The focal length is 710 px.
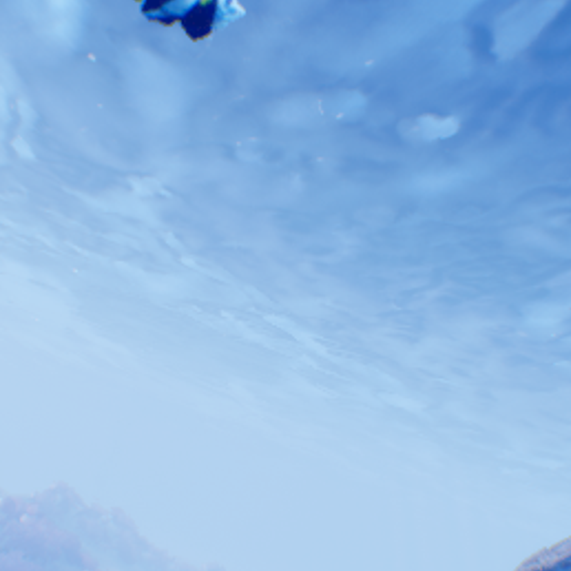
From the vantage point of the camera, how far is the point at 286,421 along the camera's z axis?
59564 mm

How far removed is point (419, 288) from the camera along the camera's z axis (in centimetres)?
2284

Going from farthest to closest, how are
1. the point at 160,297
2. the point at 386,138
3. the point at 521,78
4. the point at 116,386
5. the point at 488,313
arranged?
the point at 116,386, the point at 160,297, the point at 488,313, the point at 386,138, the point at 521,78

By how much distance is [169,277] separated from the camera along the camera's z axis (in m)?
30.3

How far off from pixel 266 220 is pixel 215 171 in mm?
2630

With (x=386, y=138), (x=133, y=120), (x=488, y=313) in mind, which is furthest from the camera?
(x=488, y=313)

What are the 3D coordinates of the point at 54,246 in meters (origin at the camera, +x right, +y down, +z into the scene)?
(-10.20, -1.57, 31.33)

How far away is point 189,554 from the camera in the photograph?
54945mm

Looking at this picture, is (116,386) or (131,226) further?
(116,386)

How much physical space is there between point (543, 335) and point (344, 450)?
1761 inches

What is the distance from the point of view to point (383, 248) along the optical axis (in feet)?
68.4

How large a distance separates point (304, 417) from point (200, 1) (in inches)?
2041

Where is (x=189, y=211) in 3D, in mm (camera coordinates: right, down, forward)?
(-3069, -2253, 22760)

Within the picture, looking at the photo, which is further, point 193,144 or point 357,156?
point 193,144

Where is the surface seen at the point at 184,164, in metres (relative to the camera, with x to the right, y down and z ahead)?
(-2.77, -3.21, 19.78)

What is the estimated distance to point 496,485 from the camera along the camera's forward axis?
5704 centimetres

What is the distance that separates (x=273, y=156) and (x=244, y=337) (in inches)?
763

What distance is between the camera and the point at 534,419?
33597mm

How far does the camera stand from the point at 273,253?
23914 millimetres

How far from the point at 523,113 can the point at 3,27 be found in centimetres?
1128

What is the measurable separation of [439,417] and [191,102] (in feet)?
91.5

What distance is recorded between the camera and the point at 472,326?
80.4 feet
